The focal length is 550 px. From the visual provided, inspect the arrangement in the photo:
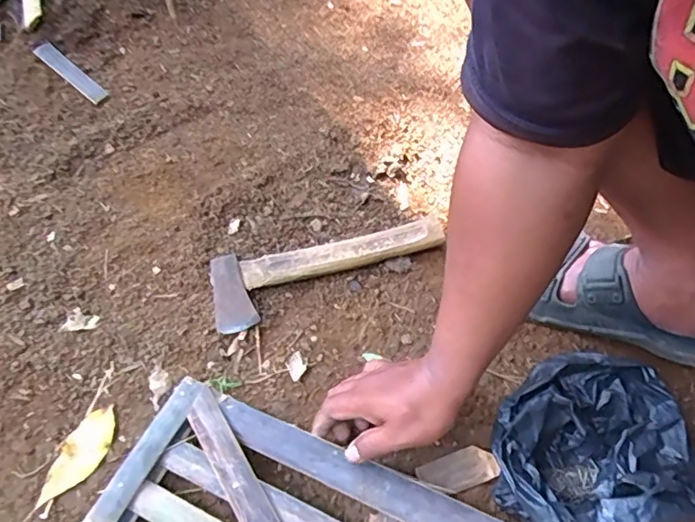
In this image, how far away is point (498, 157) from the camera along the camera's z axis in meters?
0.358

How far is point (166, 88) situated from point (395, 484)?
58.7 cm

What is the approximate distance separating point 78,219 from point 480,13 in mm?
551

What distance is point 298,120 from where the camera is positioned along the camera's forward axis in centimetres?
72.3

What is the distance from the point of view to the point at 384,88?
2.521ft

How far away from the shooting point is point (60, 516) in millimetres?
524

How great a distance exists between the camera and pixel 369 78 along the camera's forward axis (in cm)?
78.3

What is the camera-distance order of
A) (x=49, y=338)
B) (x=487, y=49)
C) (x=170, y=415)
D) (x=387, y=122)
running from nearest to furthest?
(x=487, y=49)
(x=170, y=415)
(x=49, y=338)
(x=387, y=122)

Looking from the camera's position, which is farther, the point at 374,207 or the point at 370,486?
the point at 374,207

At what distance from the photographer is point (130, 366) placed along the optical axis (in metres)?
0.606

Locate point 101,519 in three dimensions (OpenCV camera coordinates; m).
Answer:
(-0.216, 0.229, 0.492)

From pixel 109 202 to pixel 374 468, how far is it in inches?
17.93

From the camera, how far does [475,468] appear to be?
51.9 cm

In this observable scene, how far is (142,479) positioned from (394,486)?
0.234 metres

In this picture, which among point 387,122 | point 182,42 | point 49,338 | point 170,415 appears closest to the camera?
point 170,415

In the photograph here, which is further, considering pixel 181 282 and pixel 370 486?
pixel 181 282

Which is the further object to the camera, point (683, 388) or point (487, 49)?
point (683, 388)

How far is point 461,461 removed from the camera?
1.723 feet

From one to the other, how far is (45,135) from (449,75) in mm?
550

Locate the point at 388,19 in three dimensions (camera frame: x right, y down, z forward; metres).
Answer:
(0.065, -0.371, 0.855)

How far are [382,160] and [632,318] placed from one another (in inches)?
13.71

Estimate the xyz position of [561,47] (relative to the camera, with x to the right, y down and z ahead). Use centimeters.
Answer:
(10.5, -10.5, 26.6)

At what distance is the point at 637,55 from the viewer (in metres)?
0.258
